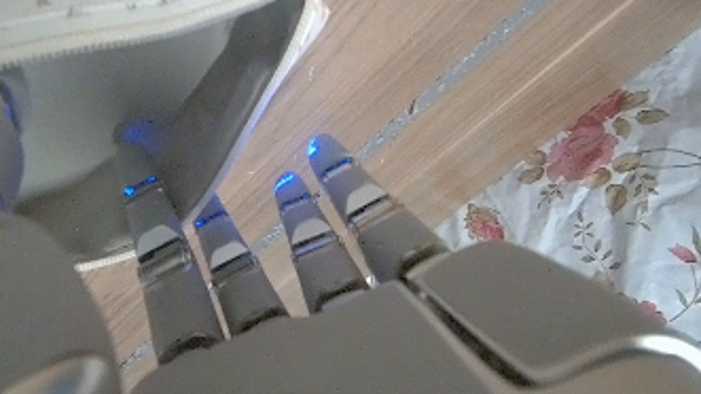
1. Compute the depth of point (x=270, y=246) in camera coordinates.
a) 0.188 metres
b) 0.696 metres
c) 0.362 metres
c
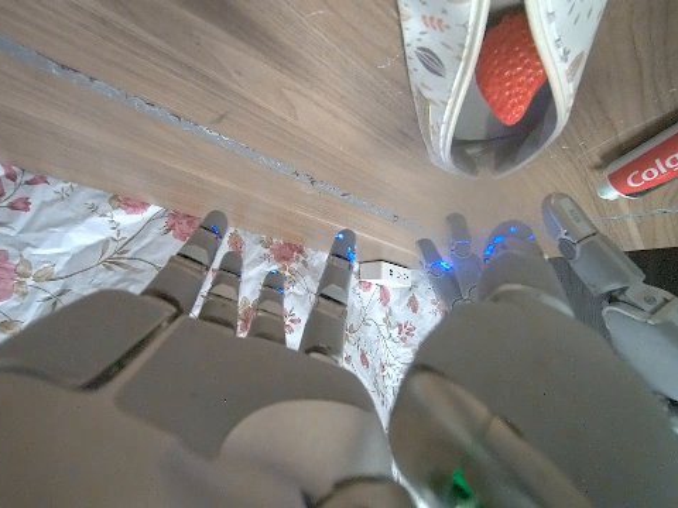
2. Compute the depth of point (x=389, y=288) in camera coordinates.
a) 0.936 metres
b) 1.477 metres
a
